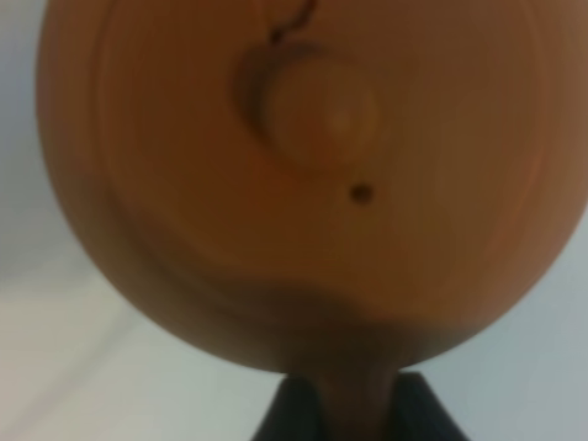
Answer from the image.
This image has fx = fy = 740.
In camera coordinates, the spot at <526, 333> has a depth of 39 cm.
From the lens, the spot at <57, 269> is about 22 cm away.
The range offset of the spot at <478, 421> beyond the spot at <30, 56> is 22 cm.
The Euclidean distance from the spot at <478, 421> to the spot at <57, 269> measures 26 cm.
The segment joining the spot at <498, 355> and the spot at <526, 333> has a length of 2 cm.
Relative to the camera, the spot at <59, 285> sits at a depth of 23 cm.
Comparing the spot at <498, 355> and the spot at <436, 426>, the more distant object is the spot at <498, 355>.
